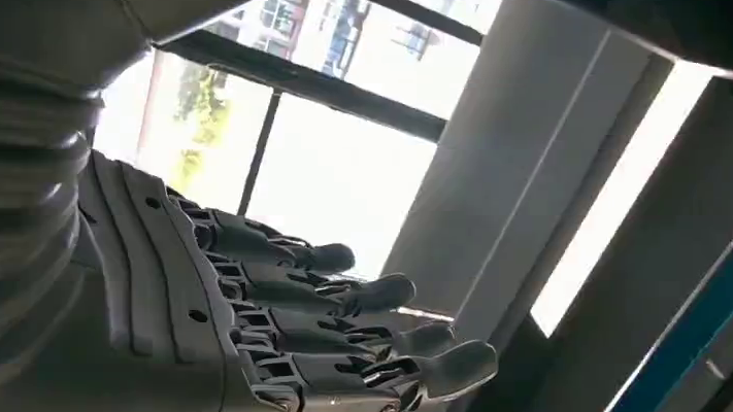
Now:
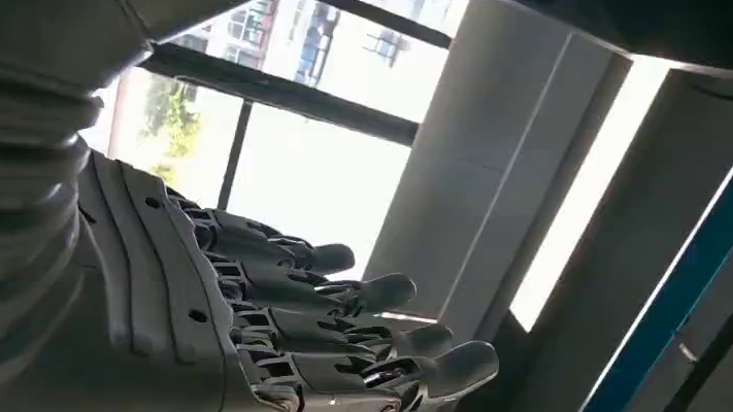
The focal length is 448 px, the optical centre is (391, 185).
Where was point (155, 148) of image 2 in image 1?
[184, 133]
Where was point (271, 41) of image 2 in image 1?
[302, 31]
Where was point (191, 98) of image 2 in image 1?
[220, 85]
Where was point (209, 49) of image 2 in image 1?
[241, 38]
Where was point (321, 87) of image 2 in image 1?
[348, 78]
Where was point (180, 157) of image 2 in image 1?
[208, 142]
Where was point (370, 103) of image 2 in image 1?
[398, 97]
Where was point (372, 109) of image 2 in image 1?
[400, 103]
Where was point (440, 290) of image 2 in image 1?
[459, 288]
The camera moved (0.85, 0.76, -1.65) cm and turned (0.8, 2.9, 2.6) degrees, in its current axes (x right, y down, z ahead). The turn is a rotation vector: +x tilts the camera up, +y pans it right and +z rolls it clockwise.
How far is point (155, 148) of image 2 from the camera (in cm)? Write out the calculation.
Match in image 1: (184, 133)
Lens distortion: small
Corrected for the turn = (184, 133) rotated by (-0.8, -2.9, -2.6) degrees = (154, 148)
Disparity in x = 154 - 155 = -1 px, too small to triangulate
Estimated depth ≈ 296.8 cm
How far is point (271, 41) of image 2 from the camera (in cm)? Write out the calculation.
Match in image 1: (302, 31)
Lens distortion: small
Corrected for the turn = (302, 31) rotated by (-0.8, -2.9, -2.6) degrees = (272, 41)
Disparity in x = 272 - 271 = 1 px, too small to triangulate
Estimated depth ≈ 298.3 cm
